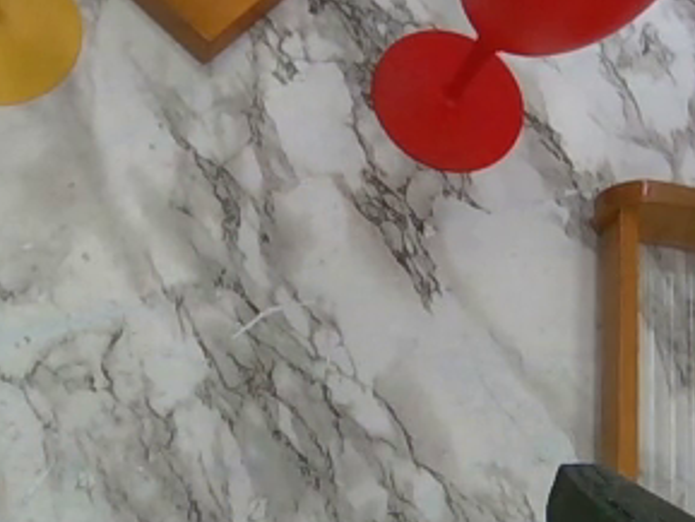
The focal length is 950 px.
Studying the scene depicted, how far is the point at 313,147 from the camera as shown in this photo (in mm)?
435

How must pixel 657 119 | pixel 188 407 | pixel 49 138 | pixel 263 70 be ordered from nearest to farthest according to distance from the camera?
pixel 188 407 → pixel 49 138 → pixel 263 70 → pixel 657 119

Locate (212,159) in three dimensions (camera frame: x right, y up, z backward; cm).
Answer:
(-5.9, 4.4, -42.1)

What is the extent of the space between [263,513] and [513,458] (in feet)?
0.365

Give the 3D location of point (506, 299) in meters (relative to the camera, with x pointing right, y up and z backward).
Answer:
(0.071, -0.018, -0.431)

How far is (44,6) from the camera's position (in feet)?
1.394

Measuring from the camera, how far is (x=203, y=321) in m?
0.393

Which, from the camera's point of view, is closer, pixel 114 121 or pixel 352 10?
pixel 114 121

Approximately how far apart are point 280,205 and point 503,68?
0.439 feet

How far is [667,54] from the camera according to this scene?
0.505m

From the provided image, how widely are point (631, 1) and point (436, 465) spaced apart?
19.3cm

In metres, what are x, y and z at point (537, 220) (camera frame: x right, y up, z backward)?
(0.088, 0.018, -0.450)

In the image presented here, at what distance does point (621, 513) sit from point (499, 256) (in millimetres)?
324

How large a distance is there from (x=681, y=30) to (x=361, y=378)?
26.3 cm

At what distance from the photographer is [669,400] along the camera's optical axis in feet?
1.418

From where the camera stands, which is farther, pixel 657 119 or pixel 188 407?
pixel 657 119

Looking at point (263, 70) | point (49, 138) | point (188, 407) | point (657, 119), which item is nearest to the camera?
point (188, 407)

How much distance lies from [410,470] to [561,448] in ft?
0.232

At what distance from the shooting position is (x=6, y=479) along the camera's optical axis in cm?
35.1

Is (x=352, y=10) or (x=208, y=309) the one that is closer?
(x=208, y=309)

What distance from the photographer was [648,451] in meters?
0.420

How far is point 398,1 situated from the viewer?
1.559 ft

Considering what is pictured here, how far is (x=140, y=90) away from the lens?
0.424 m
